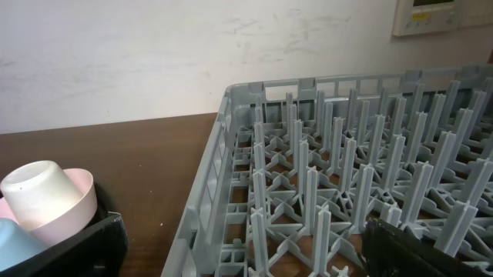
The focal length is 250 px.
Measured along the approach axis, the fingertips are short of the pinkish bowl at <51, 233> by 15cm.
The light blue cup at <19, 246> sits 26cm from the gripper's fingertips.
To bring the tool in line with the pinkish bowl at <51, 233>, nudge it left.
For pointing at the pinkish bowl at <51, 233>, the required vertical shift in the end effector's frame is down.
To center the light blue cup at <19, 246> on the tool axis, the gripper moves 21cm to the left and 12cm down.
